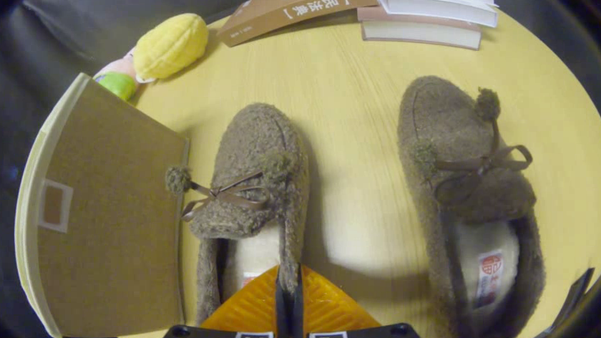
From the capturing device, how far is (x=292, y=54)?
0.952 feet

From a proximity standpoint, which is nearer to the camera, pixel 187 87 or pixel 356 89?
pixel 356 89

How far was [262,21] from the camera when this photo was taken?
298 mm

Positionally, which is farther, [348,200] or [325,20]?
[325,20]

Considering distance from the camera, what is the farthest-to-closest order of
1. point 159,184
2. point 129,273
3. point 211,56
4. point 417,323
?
point 211,56, point 159,184, point 129,273, point 417,323

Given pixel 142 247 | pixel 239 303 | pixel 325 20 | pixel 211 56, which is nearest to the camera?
pixel 239 303

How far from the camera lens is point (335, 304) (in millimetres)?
93

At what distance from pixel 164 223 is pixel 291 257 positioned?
0.17 m

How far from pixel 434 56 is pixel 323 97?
0.16 m

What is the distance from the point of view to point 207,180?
24.8cm

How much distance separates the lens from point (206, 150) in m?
0.27

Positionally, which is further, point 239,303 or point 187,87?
point 187,87

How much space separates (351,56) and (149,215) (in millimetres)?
309

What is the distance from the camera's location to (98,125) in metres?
0.15

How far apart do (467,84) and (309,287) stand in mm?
268

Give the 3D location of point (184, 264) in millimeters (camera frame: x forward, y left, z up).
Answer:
(216, 128, -119)

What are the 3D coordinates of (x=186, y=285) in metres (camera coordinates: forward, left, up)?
(0.205, 0.124, -0.144)

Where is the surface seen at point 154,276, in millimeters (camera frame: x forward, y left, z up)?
(179, 146, -122)

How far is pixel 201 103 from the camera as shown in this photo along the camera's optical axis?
12.33 inches

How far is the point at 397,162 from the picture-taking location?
0.619 feet

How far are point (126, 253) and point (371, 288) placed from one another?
0.706 feet

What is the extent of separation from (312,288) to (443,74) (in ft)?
0.88

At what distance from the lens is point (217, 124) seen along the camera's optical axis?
11.02 inches
